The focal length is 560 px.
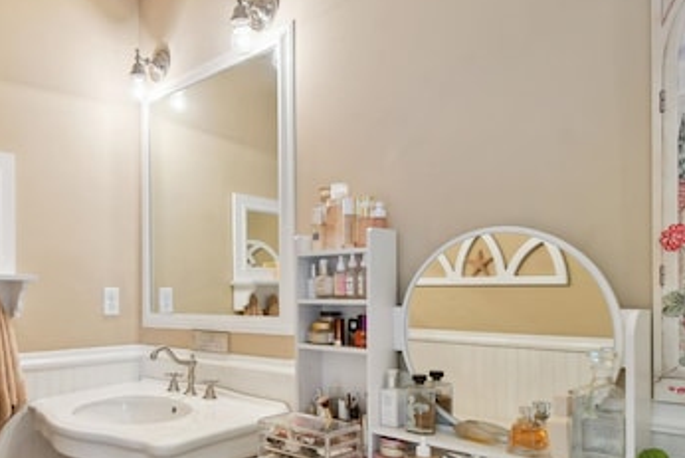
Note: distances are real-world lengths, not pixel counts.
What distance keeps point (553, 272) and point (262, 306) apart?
1045 millimetres

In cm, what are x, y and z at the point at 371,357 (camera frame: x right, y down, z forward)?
(7, 37, 157)

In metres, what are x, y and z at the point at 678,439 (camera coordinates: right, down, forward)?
(0.71, 0.46, 1.29)

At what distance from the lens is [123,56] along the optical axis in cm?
257

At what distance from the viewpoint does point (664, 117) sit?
137 centimetres

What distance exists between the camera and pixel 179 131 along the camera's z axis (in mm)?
2439

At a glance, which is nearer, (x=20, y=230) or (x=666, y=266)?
(x=666, y=266)

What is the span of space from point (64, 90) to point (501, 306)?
6.39 feet

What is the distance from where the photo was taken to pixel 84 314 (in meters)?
2.26

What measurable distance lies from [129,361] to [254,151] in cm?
113

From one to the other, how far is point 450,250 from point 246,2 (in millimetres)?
1259

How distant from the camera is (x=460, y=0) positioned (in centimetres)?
172

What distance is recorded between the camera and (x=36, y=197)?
7.05 ft

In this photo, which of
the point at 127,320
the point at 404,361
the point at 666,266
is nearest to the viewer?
the point at 666,266

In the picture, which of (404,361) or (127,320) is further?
(127,320)

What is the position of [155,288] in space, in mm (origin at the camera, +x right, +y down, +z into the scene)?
(-865, 273, 2449)

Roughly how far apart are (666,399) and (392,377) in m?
0.62

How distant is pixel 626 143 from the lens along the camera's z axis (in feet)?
4.65

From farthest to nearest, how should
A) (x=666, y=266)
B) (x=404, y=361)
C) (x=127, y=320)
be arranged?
1. (x=127, y=320)
2. (x=404, y=361)
3. (x=666, y=266)

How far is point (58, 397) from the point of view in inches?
80.2

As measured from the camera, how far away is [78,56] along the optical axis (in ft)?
7.81

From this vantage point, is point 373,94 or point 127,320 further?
point 127,320

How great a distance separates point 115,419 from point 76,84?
1.44m
